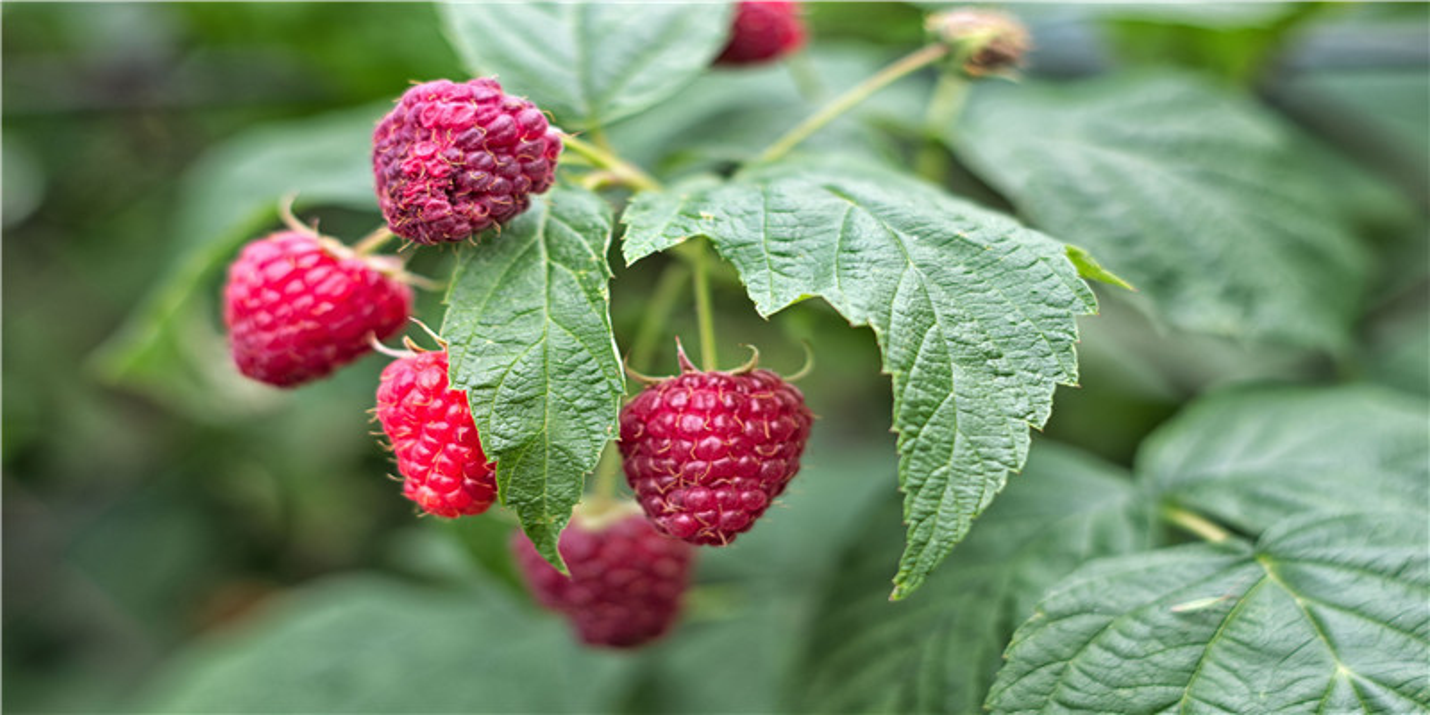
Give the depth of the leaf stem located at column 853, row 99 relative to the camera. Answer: 7.8 inches
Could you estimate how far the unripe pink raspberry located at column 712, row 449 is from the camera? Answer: 6.2 inches
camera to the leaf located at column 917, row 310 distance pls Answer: 6.0 inches
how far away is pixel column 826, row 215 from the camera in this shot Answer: 6.3 inches
